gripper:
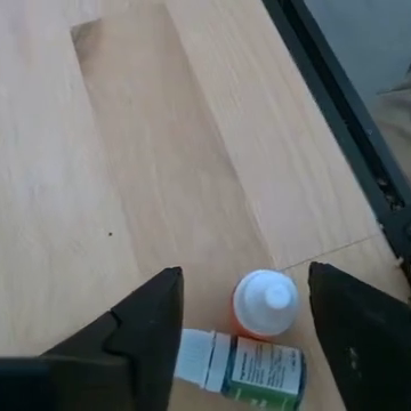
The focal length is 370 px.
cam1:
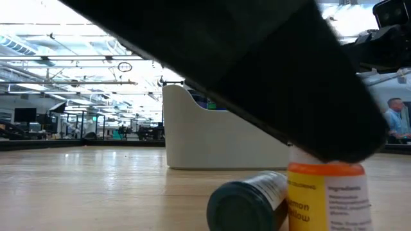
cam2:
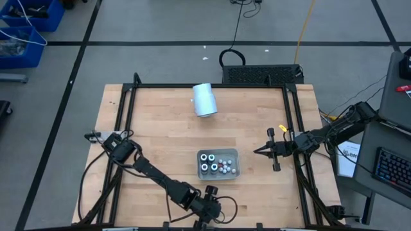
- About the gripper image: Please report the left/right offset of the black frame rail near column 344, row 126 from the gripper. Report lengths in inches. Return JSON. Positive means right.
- {"right_in": 1.8}
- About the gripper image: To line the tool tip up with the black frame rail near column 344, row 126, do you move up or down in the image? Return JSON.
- {"answer": "up"}
